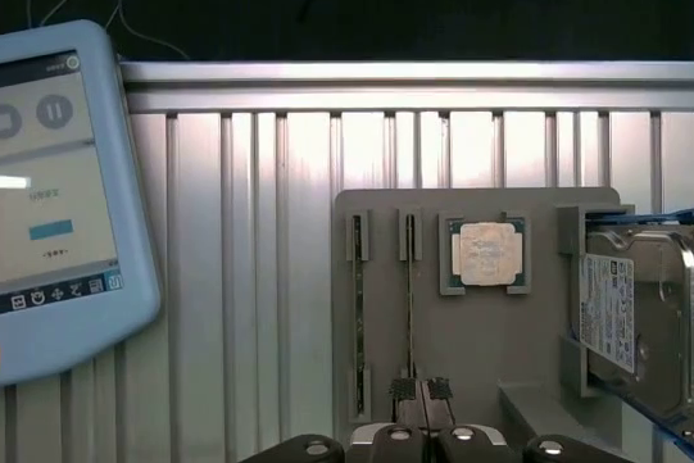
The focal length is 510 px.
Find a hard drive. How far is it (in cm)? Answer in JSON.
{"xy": [663, 344], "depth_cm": 24.1}
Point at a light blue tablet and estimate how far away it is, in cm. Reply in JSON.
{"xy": [69, 271], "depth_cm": 33.2}
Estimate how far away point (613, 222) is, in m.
0.309
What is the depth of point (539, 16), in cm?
119.7
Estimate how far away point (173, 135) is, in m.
0.373
